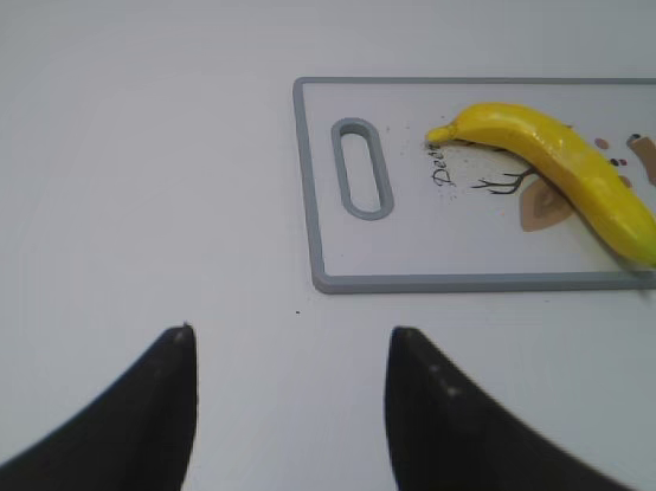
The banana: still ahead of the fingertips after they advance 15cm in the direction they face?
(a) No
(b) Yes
(b)
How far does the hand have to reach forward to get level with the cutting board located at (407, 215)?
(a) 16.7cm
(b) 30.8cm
(b)
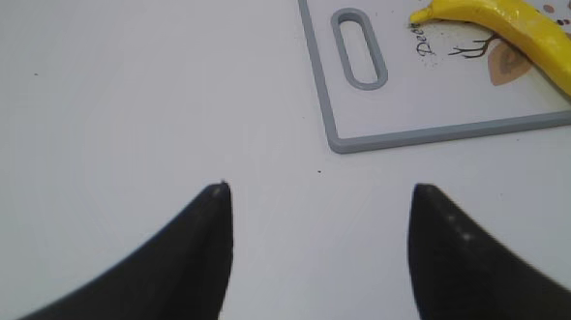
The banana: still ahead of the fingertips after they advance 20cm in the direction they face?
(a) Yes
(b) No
(a)
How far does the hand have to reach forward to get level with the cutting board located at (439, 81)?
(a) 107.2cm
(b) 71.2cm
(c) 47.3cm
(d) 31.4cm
(d)
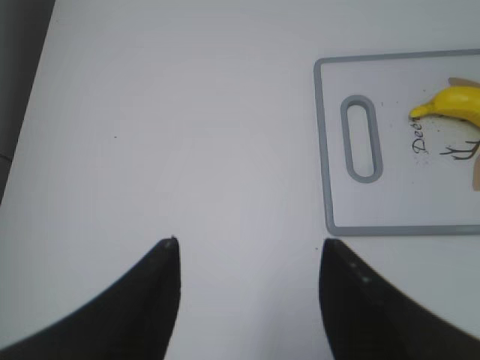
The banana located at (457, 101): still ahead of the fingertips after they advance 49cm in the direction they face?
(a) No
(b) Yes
(a)
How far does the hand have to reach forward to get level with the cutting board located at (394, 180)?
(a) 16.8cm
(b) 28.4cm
(b)
